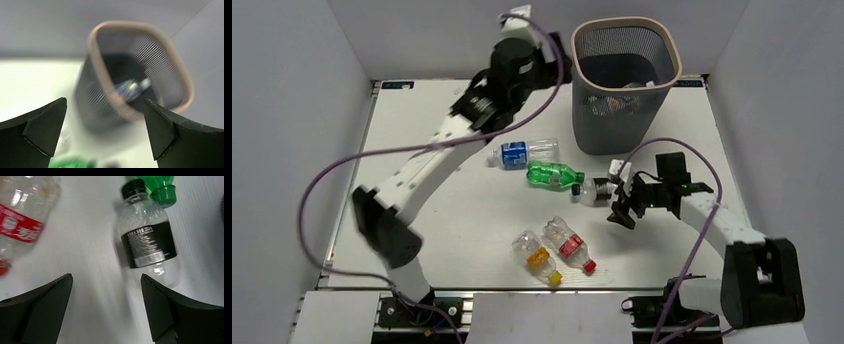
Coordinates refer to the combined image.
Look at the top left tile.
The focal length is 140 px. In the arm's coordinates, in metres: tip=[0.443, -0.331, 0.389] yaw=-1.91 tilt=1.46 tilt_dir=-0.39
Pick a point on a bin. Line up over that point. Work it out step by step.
Bin: at (91, 49)
Spot straight below the gripper: (57, 146)
Gap right in the picture ≈ -0.003 m
Gap up in the picture ≈ 0.141 m
Picture right, in the arm's axes = (cos(yaw), sin(yaw)) = (cos(-1.91), sin(-1.91)) = (-0.333, -0.943)
Picture up, in the arm's axes = (-sin(yaw), cos(yaw)) = (0.943, -0.333)
Move = gap right × picture right + gap up × picture up = -0.003 × (-0.333, -0.943) + 0.141 × (0.943, -0.333) = (0.134, -0.044) m
Goal = tip + move = (0.443, -0.331) + (0.134, -0.044) = (0.577, -0.375) m
Length of the move = √(0.134² + (-0.044)²) = 0.141 m
Already lined up (within 0.02 m)? 0.141 ≥ 0.02, so no
